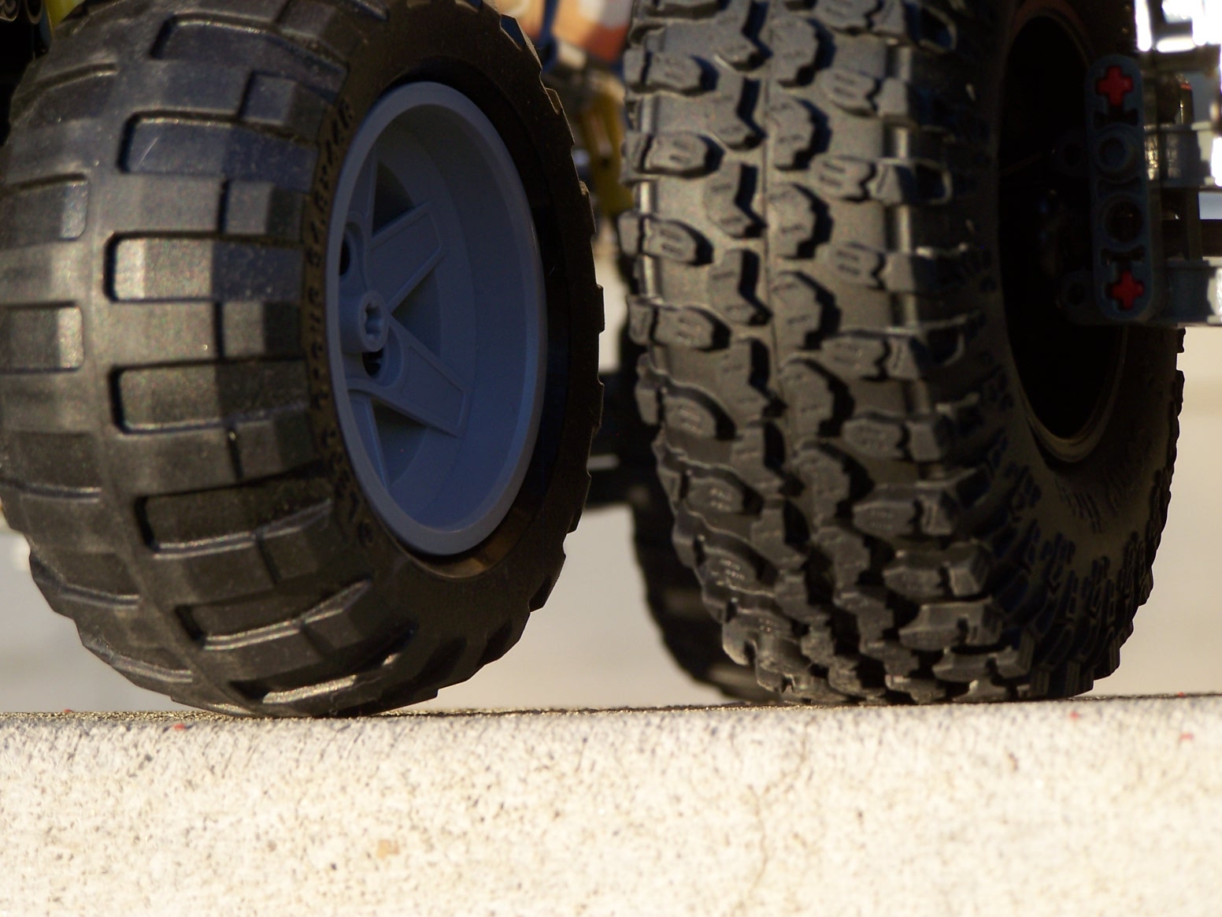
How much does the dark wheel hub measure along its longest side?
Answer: 50 mm.
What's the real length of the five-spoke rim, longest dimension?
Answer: 56 mm.
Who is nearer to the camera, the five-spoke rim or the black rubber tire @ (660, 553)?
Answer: The five-spoke rim.
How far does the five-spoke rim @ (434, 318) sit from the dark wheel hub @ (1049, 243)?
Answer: 75 mm.
